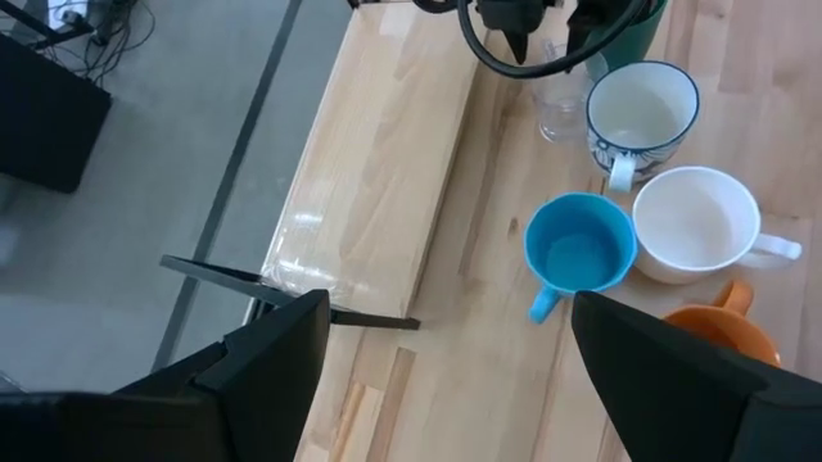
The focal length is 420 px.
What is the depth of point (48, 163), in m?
2.063
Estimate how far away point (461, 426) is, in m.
0.427
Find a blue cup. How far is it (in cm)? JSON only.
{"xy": [581, 236], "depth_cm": 42.3}
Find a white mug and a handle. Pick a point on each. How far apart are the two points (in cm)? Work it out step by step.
White mug: pixel (698, 218), depth ≈ 33.3 cm
Handle: pixel (546, 299), depth ≈ 35.1 cm
Gap in the image plane ≈ 13.6 cm
Depth gap = 35.1 - 33.3 = 1.8 cm
Distance = √(gap in the image plane² + depth gap²) = √(13.6² + 1.8²) = 13.7 cm
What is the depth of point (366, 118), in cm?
51.6
